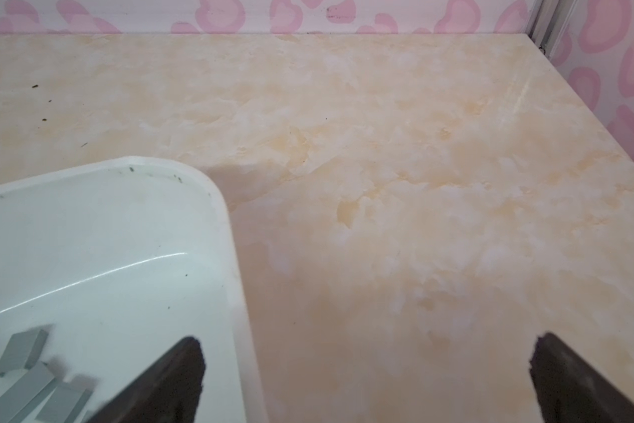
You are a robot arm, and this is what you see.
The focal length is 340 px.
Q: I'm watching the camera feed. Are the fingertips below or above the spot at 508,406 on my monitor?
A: In the image, the fingertips are above the spot at 508,406.
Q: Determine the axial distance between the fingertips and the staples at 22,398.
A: 0.029 m in the pointing direction.
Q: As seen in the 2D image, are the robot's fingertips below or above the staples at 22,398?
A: In the 2D image, the robot's fingertips are above the staples at 22,398.
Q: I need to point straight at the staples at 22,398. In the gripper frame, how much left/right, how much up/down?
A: Shift 0.153 m left and 0.068 m down.
